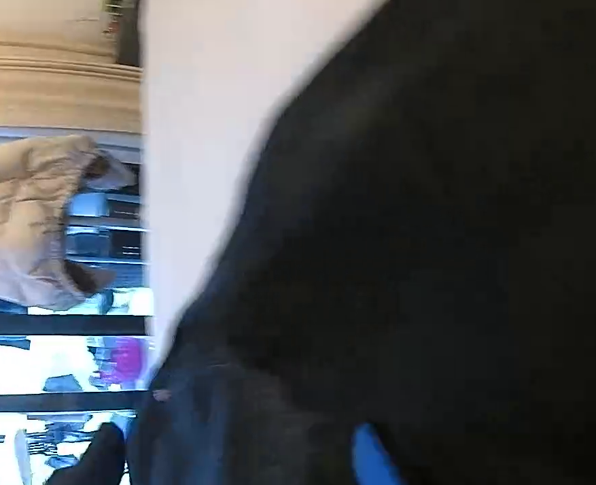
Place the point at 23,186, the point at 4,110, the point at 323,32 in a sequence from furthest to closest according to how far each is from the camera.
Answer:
the point at 4,110 → the point at 23,186 → the point at 323,32

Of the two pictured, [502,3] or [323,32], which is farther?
[323,32]

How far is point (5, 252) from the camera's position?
3.377ft

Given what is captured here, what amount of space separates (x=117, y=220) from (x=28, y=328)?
1.710 feet

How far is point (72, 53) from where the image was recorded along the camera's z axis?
2.02m

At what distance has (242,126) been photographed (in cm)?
27.6

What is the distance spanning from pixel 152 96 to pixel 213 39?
0.760 ft

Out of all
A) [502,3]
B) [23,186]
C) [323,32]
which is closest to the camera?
[502,3]

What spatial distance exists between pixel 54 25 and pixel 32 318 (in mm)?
1930

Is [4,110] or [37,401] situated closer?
[37,401]

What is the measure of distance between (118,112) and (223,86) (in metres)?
1.89

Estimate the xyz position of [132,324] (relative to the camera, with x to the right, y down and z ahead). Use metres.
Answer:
(-0.587, 0.282, 1.387)

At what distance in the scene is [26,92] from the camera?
1737mm

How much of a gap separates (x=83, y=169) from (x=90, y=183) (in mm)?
79

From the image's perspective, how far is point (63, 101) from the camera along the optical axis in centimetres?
180.7

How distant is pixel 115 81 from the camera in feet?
6.50

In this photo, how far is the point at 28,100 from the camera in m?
1.72

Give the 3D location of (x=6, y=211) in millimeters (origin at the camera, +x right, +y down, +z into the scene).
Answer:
(-887, -135, 1068)

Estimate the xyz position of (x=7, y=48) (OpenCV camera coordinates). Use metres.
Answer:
(-1.567, -1.213, 1.792)

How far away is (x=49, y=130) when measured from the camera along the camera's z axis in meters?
1.74

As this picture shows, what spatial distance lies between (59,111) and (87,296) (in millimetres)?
1172

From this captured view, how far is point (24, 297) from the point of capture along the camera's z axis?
3.664ft
